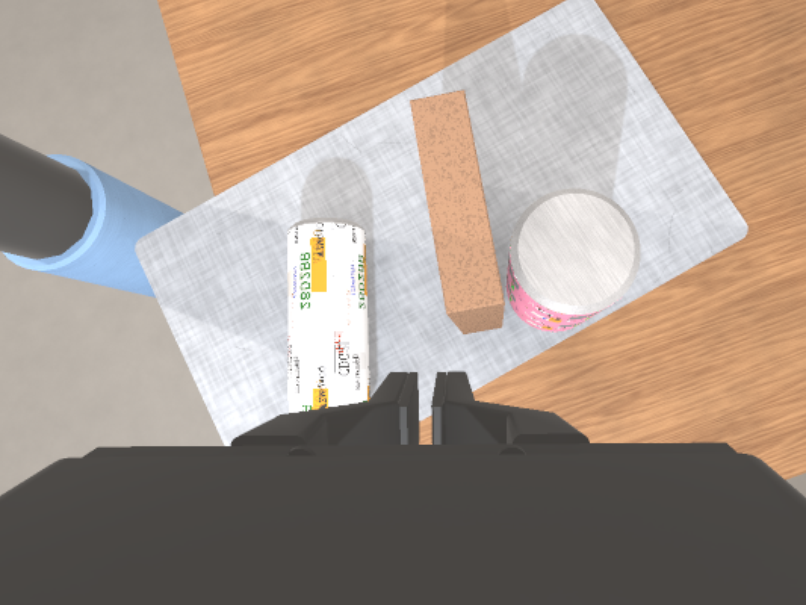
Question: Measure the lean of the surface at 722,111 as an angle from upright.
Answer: 90 degrees.

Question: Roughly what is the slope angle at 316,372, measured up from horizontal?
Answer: 1 degree.

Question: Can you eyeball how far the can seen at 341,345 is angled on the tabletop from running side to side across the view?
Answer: 88 degrees.

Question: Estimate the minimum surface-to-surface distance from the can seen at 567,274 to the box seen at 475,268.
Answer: 0.3 inches.

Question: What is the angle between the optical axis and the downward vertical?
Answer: 12 degrees.

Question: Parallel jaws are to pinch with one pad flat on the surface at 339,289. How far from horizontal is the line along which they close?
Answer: 57 degrees.

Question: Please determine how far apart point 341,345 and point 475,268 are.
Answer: 5.2 inches.

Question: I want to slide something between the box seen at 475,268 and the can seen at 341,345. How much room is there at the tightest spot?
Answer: 2.1 inches.

